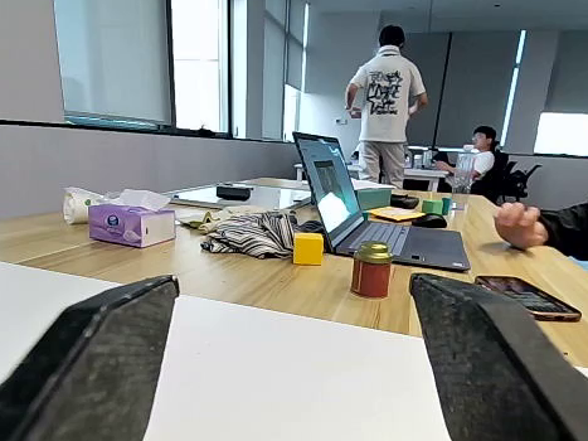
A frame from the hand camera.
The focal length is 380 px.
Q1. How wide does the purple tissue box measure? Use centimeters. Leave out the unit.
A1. 6.7

